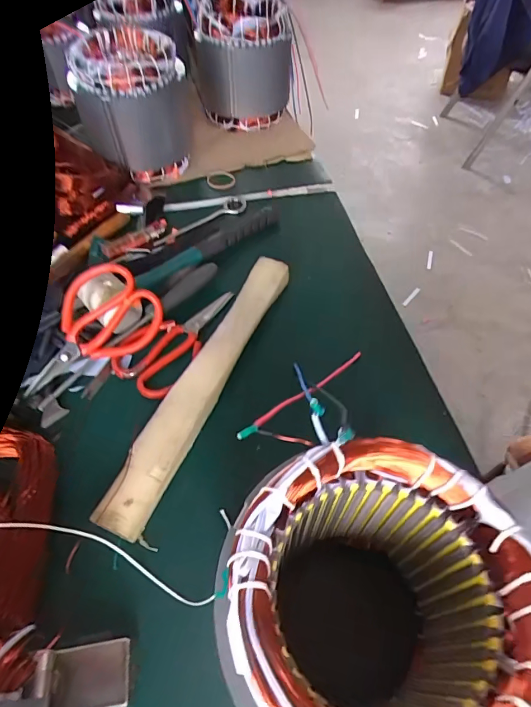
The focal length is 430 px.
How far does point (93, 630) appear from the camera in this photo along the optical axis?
31.5cm

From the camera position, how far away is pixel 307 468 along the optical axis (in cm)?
21.1

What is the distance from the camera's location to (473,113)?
226.6 cm

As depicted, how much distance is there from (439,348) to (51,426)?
1353 mm

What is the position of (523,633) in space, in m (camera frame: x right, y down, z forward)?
(0.108, 0.118, 0.179)

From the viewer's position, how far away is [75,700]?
279mm

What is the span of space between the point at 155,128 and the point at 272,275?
297 mm

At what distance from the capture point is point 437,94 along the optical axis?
234.2 cm

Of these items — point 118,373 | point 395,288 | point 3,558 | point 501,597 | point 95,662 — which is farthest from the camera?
point 395,288

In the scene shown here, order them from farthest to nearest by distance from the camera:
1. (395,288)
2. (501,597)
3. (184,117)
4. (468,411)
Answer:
1. (395,288)
2. (468,411)
3. (184,117)
4. (501,597)

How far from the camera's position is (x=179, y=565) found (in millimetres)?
346

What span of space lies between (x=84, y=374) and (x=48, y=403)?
0.151ft

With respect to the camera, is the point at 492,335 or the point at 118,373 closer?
the point at 118,373

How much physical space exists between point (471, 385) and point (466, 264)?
21.70 inches

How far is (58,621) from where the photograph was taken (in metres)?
0.317

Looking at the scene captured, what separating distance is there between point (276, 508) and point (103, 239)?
46.5cm

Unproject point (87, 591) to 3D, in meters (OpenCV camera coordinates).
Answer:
(-0.139, 0.186, 0.332)

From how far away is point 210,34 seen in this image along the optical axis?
633mm

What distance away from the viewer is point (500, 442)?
46.06 inches

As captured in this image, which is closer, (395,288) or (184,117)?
(184,117)

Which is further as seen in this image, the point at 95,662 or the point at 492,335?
the point at 492,335

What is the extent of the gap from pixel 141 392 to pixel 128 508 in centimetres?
12.4

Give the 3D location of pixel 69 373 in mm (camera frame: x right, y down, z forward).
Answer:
(-211, 22, 458)
